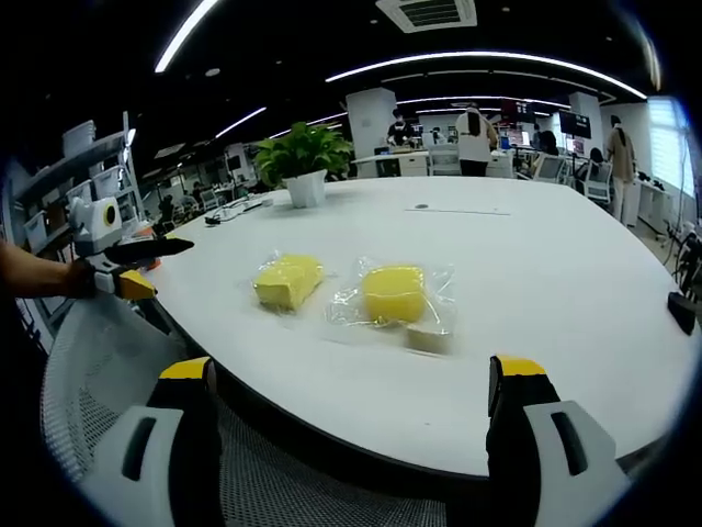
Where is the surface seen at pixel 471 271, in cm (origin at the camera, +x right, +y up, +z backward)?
(17.7, -1.9, -31.5)

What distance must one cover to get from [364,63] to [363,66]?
0.073 metres

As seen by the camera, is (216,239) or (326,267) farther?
(216,239)

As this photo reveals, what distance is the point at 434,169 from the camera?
2935mm

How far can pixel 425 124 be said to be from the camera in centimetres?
534.9

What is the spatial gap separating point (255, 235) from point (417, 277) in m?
0.572

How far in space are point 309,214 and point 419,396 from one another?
0.688 m

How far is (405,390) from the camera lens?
0.582ft

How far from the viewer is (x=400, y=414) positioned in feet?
0.513

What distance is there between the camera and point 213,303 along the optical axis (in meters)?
0.358

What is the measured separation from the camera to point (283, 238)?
592 mm

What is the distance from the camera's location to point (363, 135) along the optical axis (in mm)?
5133

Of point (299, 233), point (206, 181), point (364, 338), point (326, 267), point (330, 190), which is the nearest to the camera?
point (364, 338)

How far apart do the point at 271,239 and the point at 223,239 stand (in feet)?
0.870

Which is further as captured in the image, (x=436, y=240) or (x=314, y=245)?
(x=314, y=245)

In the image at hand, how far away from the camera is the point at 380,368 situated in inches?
8.05

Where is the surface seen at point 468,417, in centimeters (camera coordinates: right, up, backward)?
(9.3, -12.8, -13.6)

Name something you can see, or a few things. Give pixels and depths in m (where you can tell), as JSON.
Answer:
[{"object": "rounder block", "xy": [394, 293], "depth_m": 0.243}, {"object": "squarish block", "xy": [289, 280], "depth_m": 0.307}, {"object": "table", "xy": [527, 286], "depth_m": 0.255}, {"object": "mesh chair", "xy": [88, 373]}]
